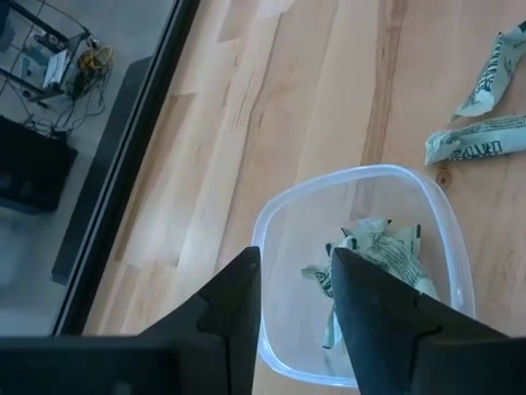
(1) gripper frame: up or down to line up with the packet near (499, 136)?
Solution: up
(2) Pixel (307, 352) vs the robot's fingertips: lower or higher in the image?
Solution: lower
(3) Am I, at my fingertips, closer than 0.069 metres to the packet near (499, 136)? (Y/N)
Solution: N
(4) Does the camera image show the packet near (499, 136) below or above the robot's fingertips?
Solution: above
